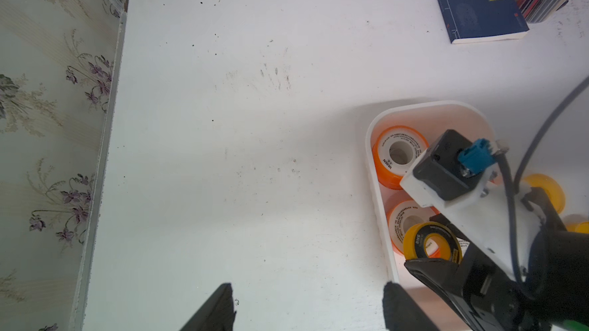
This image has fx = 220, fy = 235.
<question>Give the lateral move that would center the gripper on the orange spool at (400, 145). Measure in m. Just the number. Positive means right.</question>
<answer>+0.112</answer>
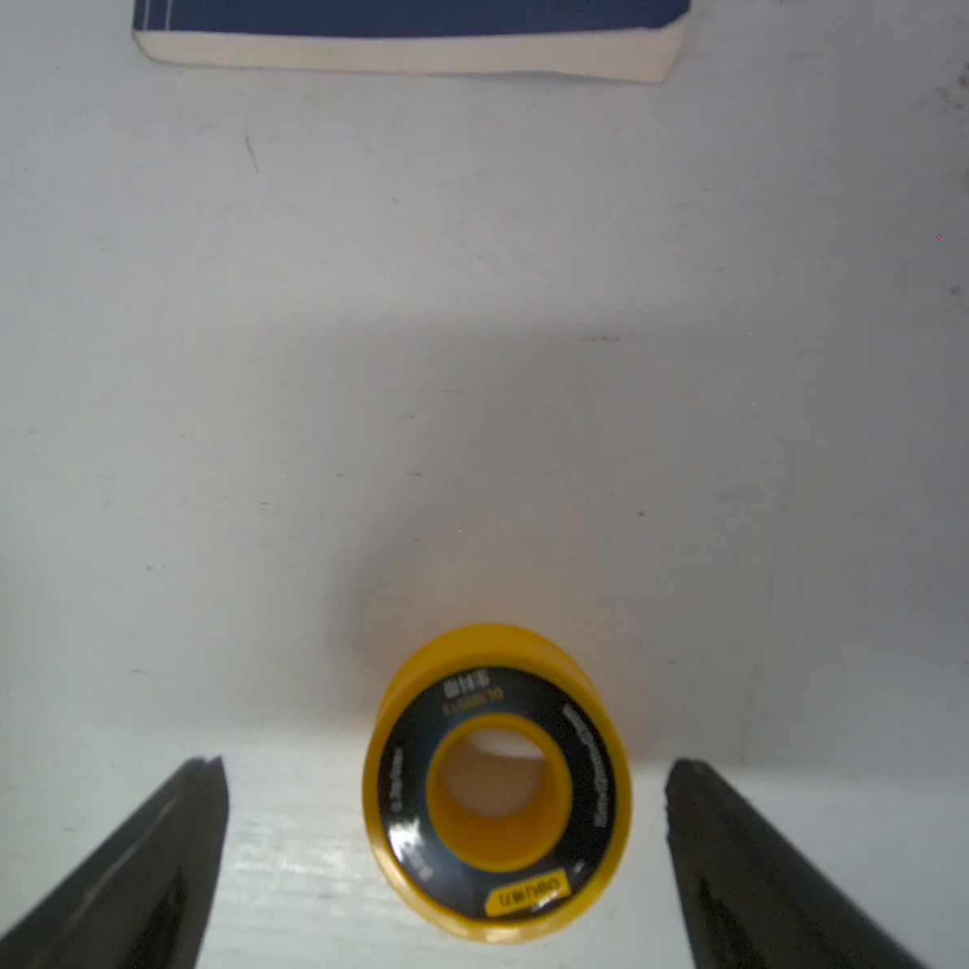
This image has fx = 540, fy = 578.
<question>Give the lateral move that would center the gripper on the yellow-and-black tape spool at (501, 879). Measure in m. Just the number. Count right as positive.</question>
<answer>+0.013</answer>
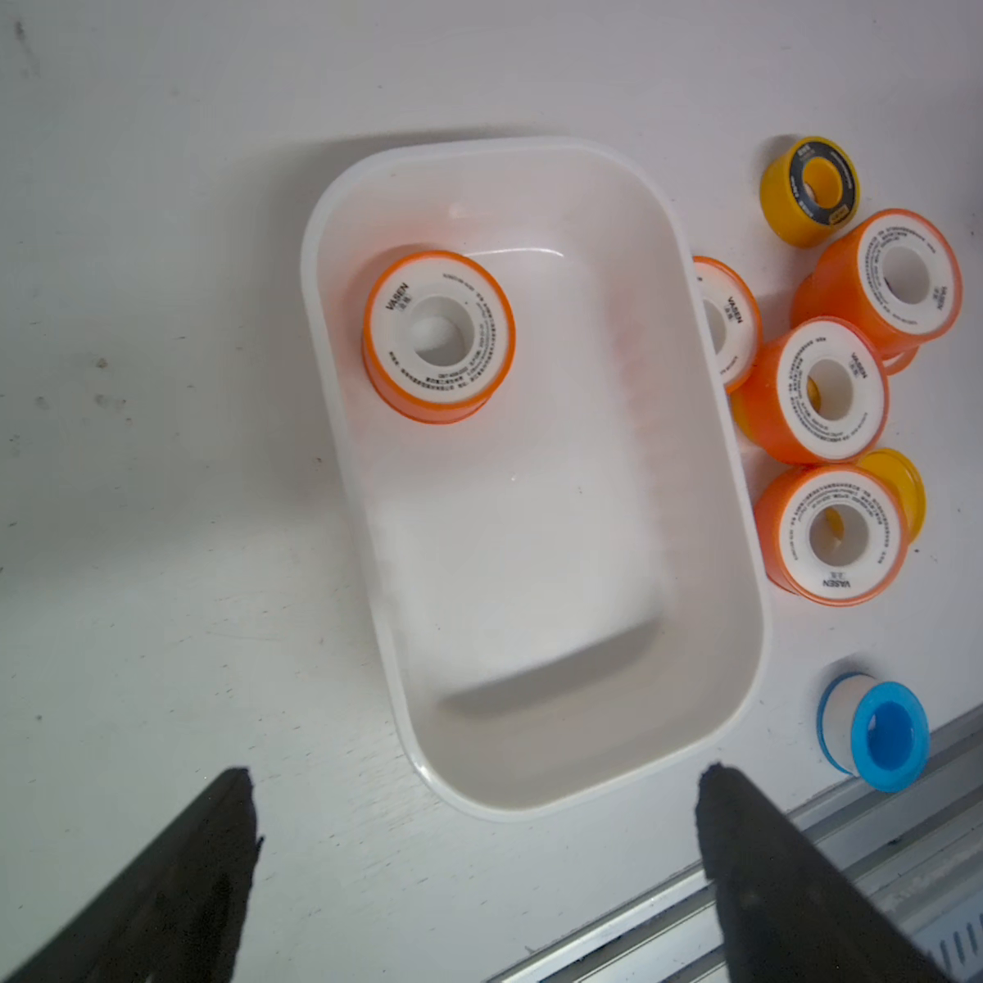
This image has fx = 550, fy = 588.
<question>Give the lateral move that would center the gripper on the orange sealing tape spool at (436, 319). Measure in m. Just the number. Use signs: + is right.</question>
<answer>-0.029</answer>
